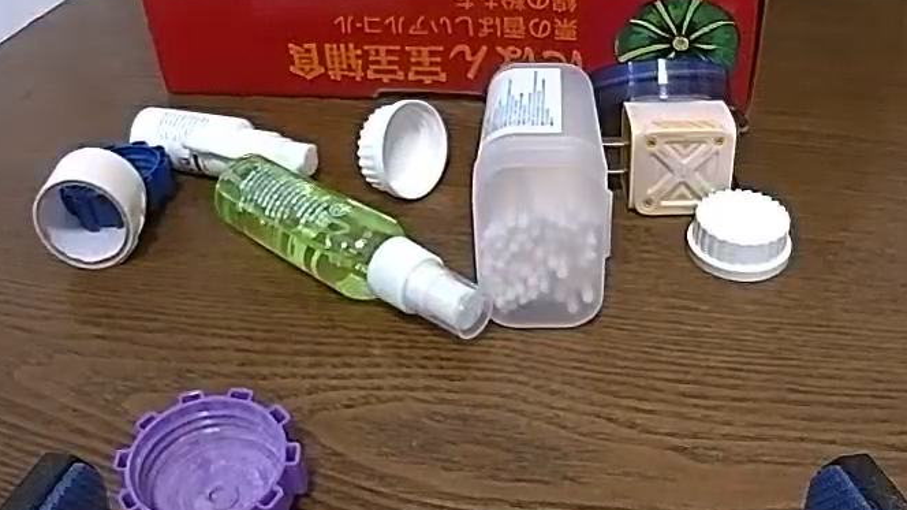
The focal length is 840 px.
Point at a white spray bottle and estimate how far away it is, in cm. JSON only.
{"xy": [213, 140], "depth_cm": 36.2}
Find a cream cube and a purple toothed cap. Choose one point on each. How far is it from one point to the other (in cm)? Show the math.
Cream cube: at (680, 153), depth ~ 31.8 cm
Purple toothed cap: at (209, 475), depth ~ 22.2 cm
Offset in the image plane ~ 18.4 cm
Depth offset = 31.8 - 22.2 = 9.6 cm
Distance = sqrt(offset in the image plane**2 + depth offset**2) = sqrt(18.4**2 + 9.6**2) = 20.8 cm
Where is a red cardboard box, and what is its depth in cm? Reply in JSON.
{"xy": [418, 44], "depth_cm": 40.9}
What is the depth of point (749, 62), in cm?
37.6
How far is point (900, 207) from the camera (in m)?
0.328
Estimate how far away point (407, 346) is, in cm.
28.0
